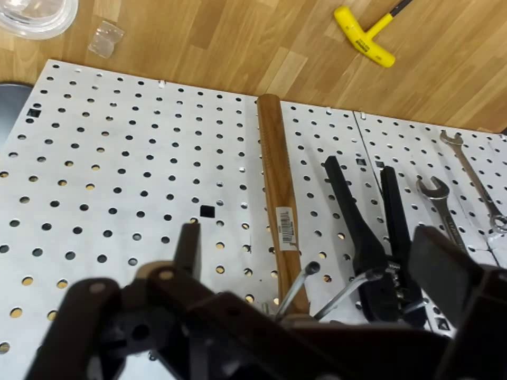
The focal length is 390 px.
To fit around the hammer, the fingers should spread 3 cm.
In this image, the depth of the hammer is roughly 39 cm.
